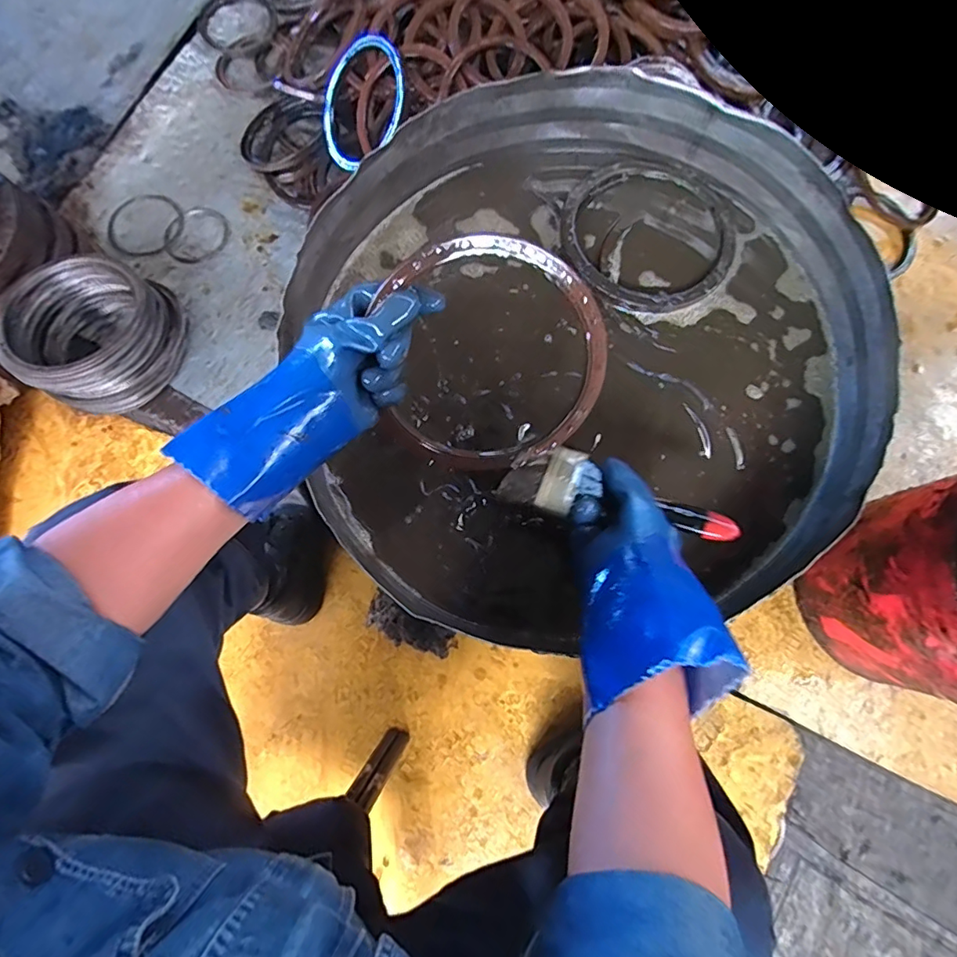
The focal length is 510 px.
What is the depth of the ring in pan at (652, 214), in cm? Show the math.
Edge pixels: (559, 241), (741, 242)
Real span ≈ 20.6 cm
Apparent span = √((741 − 559)² + (242 − 241)²) = 182 px
Depth = focal length × real span ÷ apparent span = 510 × 20.6 ÷ 182 = 57.7 cm
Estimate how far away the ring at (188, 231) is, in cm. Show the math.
Edge pixels: (164, 235), (231, 235)
Real span ≈ 12.5 cm
Apparent span = 231 − 164 = 67 px
Depth = focal length × real span ÷ apparent span = 510 × 12.5 ÷ 67 = 95.1 cm
